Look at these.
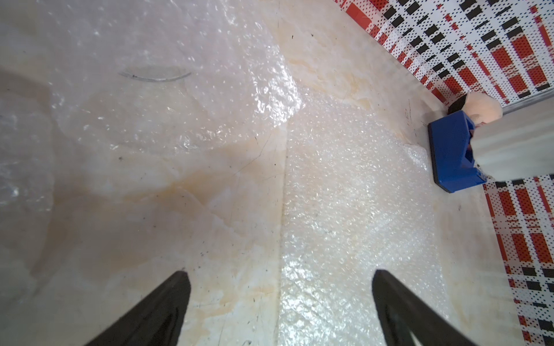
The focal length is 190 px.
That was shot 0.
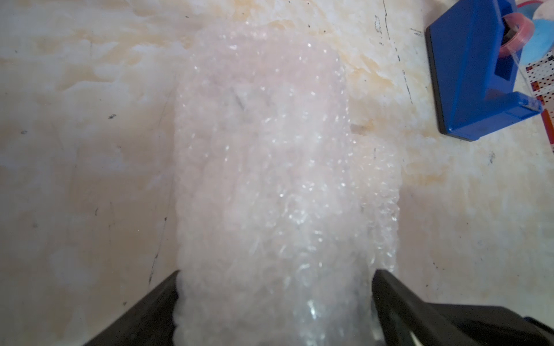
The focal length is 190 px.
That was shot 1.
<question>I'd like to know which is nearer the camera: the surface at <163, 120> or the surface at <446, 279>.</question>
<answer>The surface at <163, 120></answer>
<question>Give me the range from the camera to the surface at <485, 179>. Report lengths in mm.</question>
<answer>Approximately 248 millimetres</answer>
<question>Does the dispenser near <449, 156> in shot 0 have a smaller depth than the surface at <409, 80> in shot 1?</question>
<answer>No</answer>
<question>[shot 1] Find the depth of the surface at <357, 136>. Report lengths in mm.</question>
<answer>Approximately 182 millimetres</answer>
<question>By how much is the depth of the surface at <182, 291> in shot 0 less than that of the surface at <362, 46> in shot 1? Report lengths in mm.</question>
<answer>119 millimetres</answer>
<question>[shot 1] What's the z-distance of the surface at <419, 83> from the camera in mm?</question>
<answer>Approximately 235 millimetres</answer>
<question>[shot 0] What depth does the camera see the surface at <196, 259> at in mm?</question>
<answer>Approximately 149 millimetres</answer>
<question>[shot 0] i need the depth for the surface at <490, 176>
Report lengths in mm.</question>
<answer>Approximately 382 millimetres</answer>
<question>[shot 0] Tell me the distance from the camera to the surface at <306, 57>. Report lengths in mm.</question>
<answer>Approximately 284 millimetres</answer>
